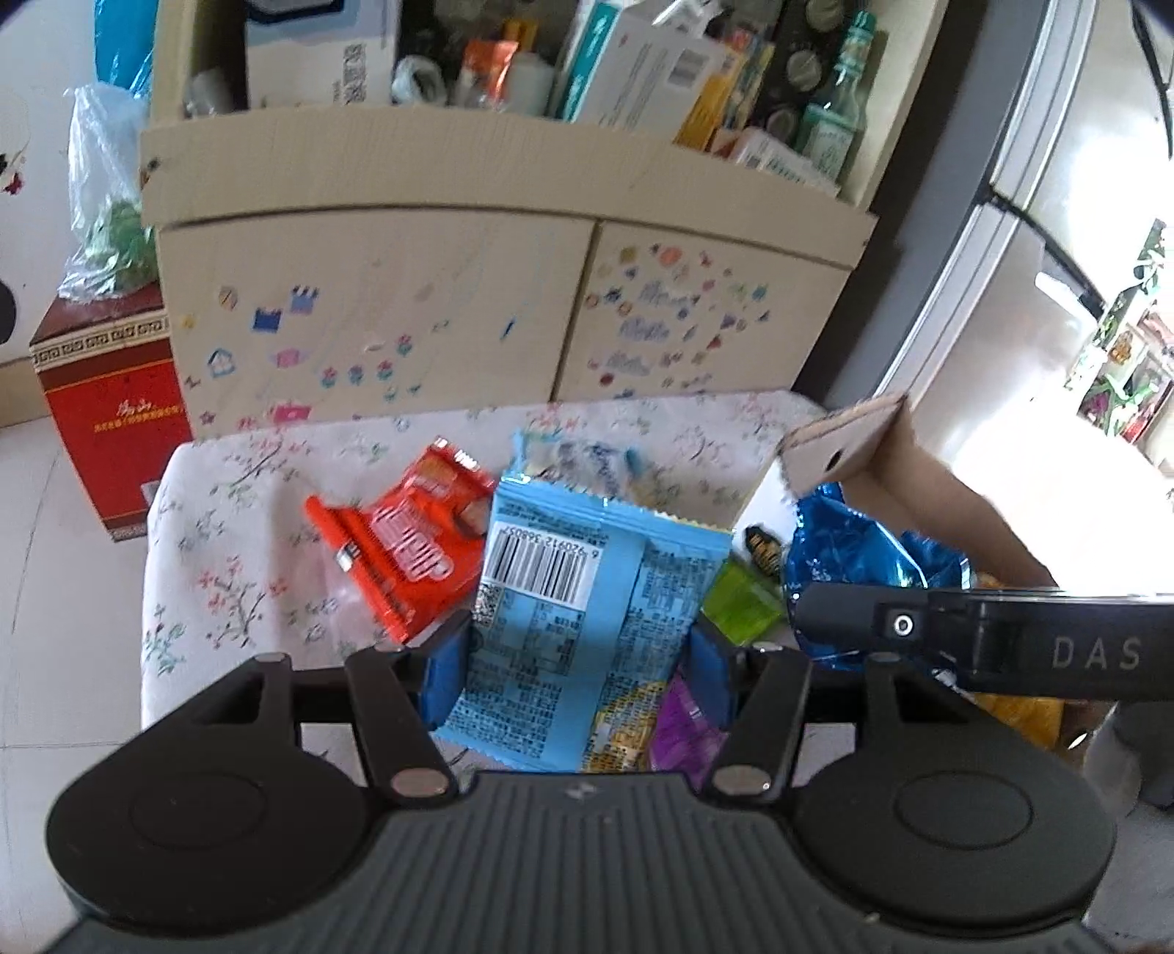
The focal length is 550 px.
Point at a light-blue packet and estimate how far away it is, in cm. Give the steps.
Position in the image: (580, 588)
Edge pixels: (475, 606), (674, 666)
Size in pixels = sqrt((674 - 475)^2 + (666 - 606)^2) = 208 px
True size ≈ 5.3 cm
Distance from the camera = focal length * true size / size in pixels = 550 * 5.3 / 208 = 14.0 cm
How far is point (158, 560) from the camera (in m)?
0.235
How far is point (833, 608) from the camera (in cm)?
13.1
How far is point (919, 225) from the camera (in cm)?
41.5
